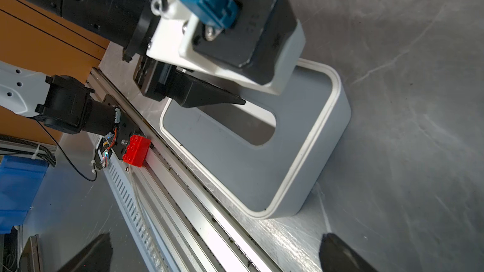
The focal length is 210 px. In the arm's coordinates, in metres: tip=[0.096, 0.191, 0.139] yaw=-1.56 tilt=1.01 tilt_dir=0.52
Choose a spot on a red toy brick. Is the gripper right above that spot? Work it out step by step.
Red toy brick: at (139, 144)
Where the gripper would land: (308, 229)
Offset right in the picture ~ -0.261 m
Offset up in the picture ~ 0.115 m
Picture right, in the arm's axes = (cos(yaw), sin(yaw)) = (cos(-1.56), sin(-1.56)) = (0.011, -1.000)
Picture up, in the arm's axes = (-sin(yaw), cos(yaw)) = (1.000, 0.011)
Move = offset right * picture right + offset up * picture up = -0.261 * (0.011, -1.000) + 0.115 * (1.000, 0.011) = (0.112, 0.262) m
Target = tip + move = (0.096, 0.191) + (0.112, 0.262) = (0.208, 0.453) m
Distance to move = sqrt(0.112**2 + 0.262**2) = 0.285 m
Lined up (within 0.02 m)? 0.285 >= 0.02, so no
